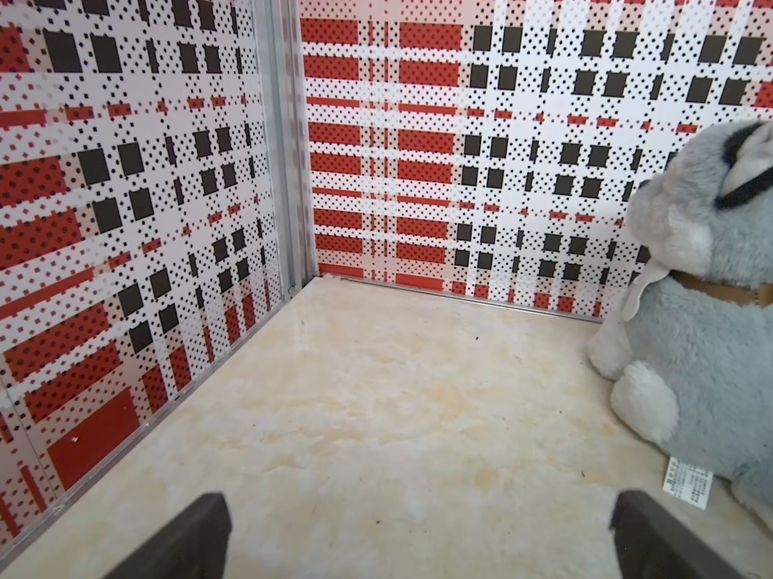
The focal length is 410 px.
> Is the grey plush animal @ (722, 333) left or right of the gripper, and by how much? Answer in cm.
Something like 20.4cm to the right.
> How much further along its pointing direction must the tool tip go to reach the level of the grey plush animal @ (722, 333)? Answer in cm.
Roughly 16.6cm ahead of the tips.
